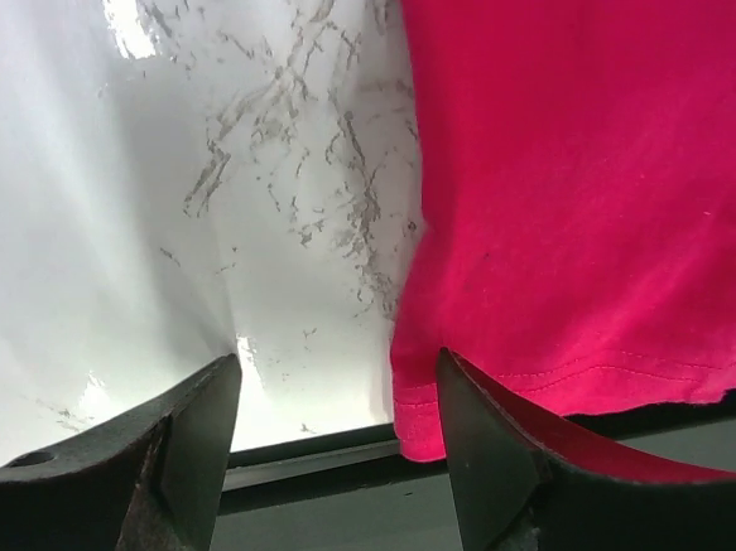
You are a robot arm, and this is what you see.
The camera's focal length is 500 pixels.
axial distance tip to the pink cloth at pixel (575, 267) (m): 0.016
the pink cloth horizontal side vs hand: right
